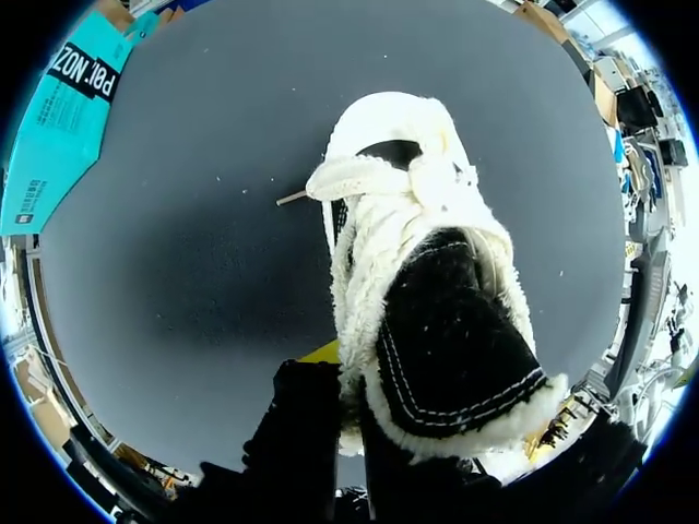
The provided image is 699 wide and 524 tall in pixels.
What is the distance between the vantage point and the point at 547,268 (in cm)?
17.3

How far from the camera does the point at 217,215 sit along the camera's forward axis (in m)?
0.146

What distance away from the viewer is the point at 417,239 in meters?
0.072

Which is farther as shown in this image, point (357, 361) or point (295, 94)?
point (295, 94)

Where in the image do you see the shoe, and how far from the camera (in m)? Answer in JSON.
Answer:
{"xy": [421, 241], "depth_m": 0.072}

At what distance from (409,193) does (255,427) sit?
0.771ft

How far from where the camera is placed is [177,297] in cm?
14.7

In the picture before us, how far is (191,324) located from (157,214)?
9.7cm

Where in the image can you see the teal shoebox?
(60, 121)

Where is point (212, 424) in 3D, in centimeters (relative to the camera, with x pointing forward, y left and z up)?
(15.9, 14.6, -17.6)

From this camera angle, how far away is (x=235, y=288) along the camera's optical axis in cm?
15.1

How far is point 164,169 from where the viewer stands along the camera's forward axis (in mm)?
137

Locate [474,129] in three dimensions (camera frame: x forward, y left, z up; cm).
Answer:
(15.5, -10.4, 10.8)

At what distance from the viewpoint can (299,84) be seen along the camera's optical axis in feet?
0.463

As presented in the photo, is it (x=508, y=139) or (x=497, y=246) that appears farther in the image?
(x=508, y=139)

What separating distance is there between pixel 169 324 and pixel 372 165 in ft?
0.663

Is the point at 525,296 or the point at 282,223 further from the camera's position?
the point at 525,296

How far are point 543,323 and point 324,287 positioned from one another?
234 mm

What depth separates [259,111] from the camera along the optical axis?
0.141 m
